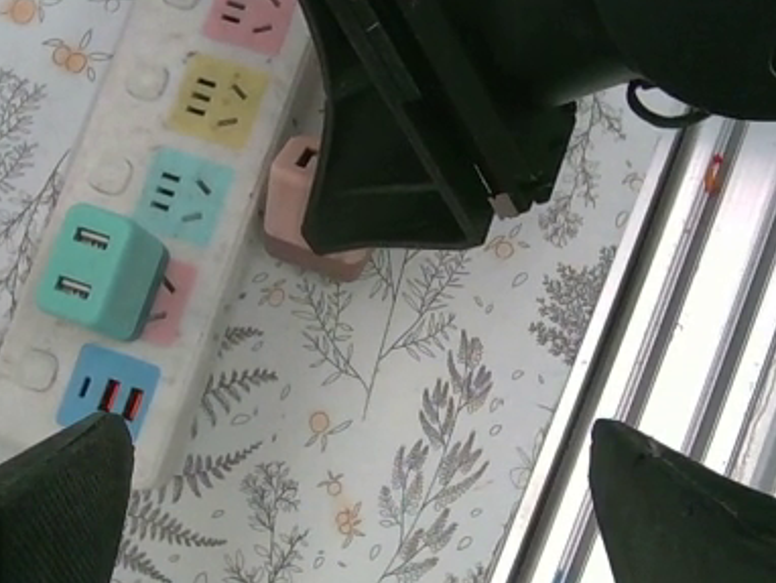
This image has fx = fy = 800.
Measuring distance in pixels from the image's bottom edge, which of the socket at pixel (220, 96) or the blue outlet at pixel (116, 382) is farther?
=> the socket
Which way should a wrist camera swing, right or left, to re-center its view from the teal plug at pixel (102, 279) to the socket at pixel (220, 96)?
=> right
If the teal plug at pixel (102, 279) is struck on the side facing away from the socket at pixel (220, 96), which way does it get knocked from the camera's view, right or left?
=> right
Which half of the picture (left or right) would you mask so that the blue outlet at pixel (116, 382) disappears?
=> left
